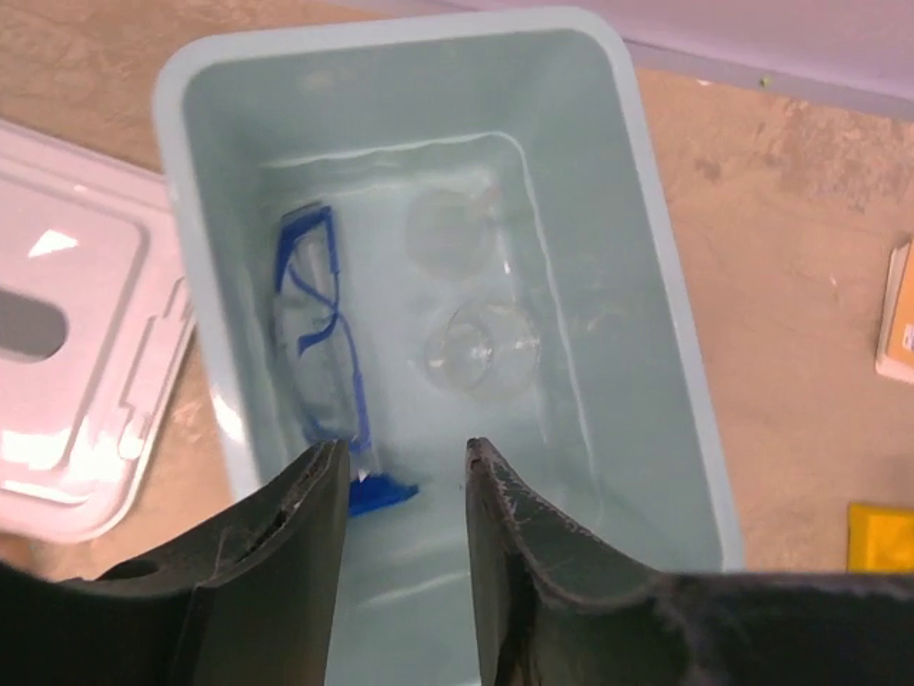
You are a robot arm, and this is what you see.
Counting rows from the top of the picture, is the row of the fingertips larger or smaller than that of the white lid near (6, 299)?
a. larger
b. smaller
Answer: a.
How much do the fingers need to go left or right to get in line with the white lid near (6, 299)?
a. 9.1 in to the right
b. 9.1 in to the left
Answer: b.
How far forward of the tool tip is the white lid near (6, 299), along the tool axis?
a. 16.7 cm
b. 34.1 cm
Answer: a.
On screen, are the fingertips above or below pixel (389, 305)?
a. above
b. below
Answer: b.
